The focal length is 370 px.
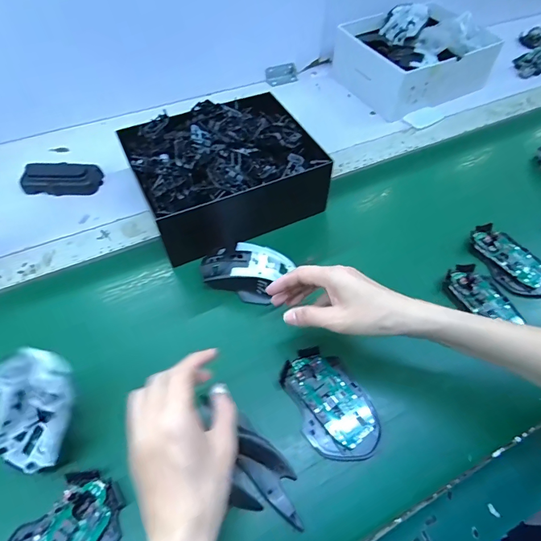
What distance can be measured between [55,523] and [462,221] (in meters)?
0.69

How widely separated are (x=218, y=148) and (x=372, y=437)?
36.3 cm

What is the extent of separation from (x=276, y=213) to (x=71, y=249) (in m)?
0.27

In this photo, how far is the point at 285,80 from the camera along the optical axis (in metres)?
0.73

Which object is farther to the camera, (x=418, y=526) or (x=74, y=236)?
(x=74, y=236)

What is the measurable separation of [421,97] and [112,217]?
21.78 inches

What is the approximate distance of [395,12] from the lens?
71.5cm

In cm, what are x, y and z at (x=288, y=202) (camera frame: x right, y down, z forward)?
(2.6, -9.3, 50.7)

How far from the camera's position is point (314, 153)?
0.48 m

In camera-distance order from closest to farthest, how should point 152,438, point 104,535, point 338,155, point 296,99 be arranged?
point 152,438
point 104,535
point 338,155
point 296,99

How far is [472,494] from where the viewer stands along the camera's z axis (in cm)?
32.9

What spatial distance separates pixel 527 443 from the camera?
13.80 inches

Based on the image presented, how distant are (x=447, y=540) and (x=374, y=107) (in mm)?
648

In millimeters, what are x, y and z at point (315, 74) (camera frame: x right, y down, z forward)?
(92, -395, 747)

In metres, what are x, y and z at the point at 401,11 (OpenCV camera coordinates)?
(0.256, -0.503, 0.714)

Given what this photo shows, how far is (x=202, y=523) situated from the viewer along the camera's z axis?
0.24 metres

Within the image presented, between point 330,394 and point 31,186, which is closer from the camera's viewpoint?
point 330,394

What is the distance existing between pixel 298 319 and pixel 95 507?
0.772ft

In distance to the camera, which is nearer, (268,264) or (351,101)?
(268,264)

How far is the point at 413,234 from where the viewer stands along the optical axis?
0.75m

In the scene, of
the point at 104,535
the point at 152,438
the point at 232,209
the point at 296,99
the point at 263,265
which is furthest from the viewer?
the point at 296,99

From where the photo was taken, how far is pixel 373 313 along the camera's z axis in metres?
0.32

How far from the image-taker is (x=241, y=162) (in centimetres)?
44.7
